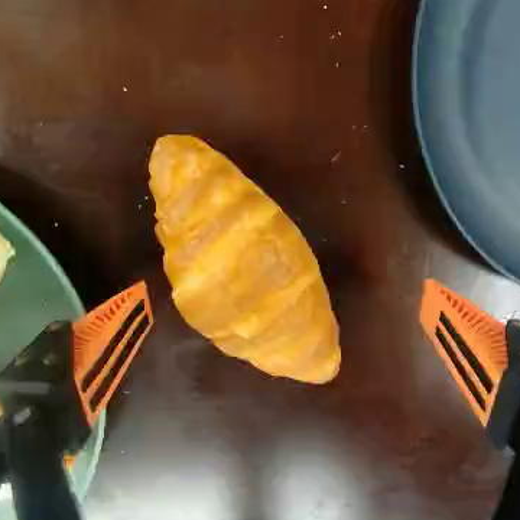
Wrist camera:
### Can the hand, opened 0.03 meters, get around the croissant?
No.

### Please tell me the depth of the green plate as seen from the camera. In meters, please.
0.16 meters.

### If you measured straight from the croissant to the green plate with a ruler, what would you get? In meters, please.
0.10 meters.

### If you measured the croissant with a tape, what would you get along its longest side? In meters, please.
0.12 meters.

